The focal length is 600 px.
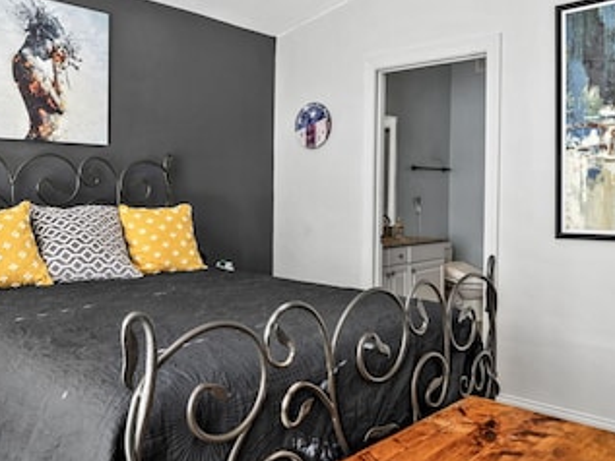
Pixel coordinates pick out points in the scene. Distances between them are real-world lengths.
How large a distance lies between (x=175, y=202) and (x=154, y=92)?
2.42 ft

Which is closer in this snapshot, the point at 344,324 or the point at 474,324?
the point at 344,324

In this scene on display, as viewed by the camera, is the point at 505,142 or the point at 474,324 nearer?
the point at 474,324

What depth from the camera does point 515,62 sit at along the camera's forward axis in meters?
3.36

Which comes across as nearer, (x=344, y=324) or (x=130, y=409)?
(x=130, y=409)

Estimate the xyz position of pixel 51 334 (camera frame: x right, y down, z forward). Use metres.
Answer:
(-0.79, 0.32, 1.86)

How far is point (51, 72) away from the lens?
3.27m

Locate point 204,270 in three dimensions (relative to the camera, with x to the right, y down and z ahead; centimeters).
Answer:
(-58, 22, 339)

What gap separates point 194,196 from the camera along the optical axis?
415 centimetres

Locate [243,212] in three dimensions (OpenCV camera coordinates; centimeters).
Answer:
(-48, -15, 449)

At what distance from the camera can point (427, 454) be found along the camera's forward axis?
5.51ft

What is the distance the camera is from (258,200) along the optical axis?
4596 millimetres

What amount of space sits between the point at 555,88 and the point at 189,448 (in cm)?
272

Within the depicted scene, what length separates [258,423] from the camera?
61.8 inches

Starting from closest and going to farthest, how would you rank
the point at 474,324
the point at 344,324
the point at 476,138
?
the point at 344,324, the point at 474,324, the point at 476,138

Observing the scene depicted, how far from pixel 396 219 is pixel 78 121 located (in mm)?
2855

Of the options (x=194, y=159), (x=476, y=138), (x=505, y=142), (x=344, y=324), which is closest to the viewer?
(x=344, y=324)

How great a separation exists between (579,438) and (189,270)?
7.02 feet

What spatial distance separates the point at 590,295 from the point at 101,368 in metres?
2.57

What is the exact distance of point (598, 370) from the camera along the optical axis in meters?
3.18

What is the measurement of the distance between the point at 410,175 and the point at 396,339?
3515mm

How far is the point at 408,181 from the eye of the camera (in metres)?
5.42

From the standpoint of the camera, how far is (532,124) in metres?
3.31
